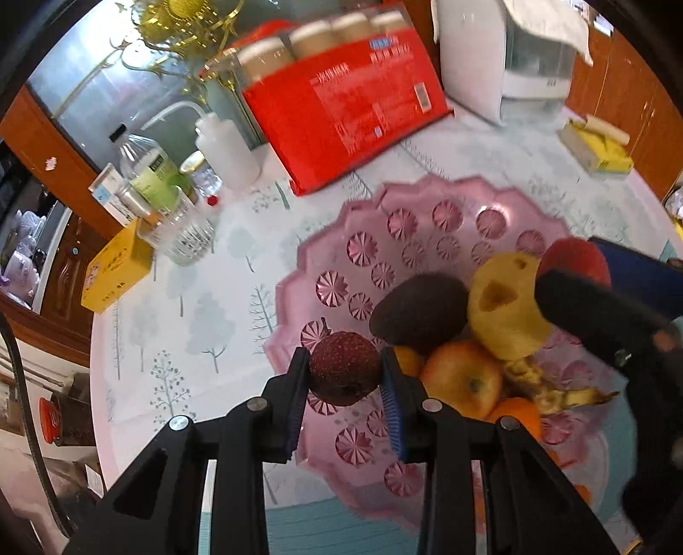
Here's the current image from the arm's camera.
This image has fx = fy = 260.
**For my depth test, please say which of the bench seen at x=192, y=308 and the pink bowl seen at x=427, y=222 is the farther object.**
Looks like the bench.

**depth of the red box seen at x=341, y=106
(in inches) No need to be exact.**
Maybe 10 in.

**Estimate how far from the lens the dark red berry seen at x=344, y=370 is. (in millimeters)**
About 102 mm.

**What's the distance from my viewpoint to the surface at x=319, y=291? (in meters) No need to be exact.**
Looks like 0.21 m.

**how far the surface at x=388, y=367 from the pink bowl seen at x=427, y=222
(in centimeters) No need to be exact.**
About 16 cm, straight-line.

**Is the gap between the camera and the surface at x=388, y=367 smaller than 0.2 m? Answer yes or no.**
yes

